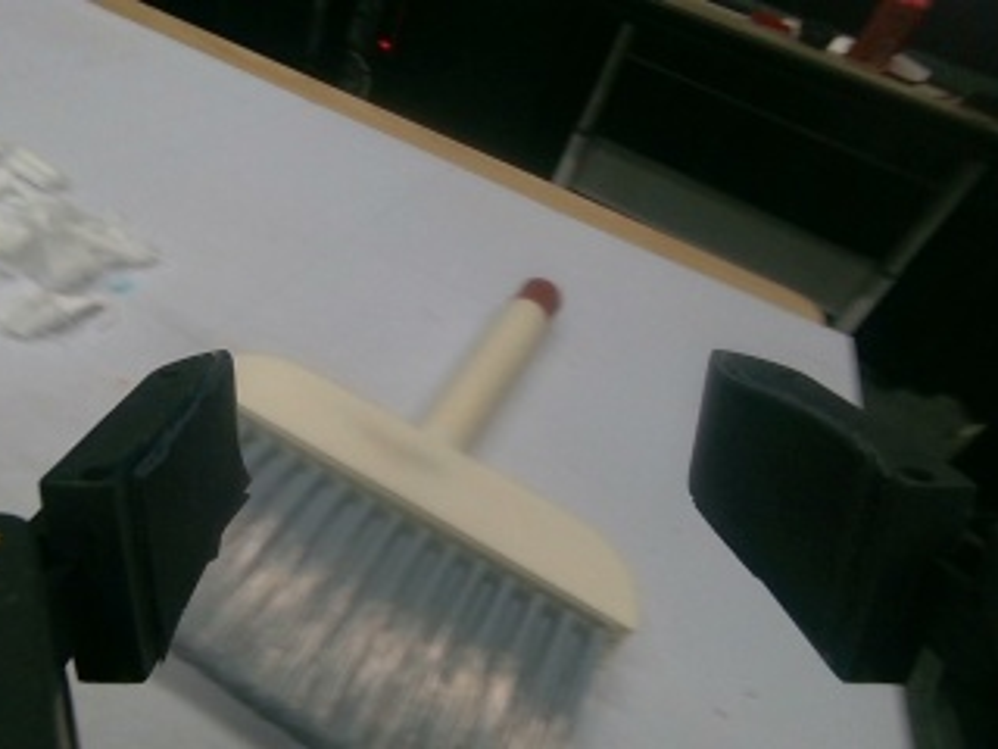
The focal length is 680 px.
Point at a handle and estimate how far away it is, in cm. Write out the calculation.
Pixel: (472, 394)
Edge pixels: (474, 347), (515, 376)
Apparent size = √((515 - 474)² + (376 - 347)²) = 50 px
Actual size ≈ 2.3 cm
Depth = focal length × actual size / apparent size = 680 × 2.3 / 50 = 31.3 cm
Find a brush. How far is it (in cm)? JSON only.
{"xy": [413, 610], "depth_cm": 20.4}
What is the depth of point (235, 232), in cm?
32.9
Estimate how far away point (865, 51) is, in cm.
115.1
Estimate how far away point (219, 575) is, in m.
0.194
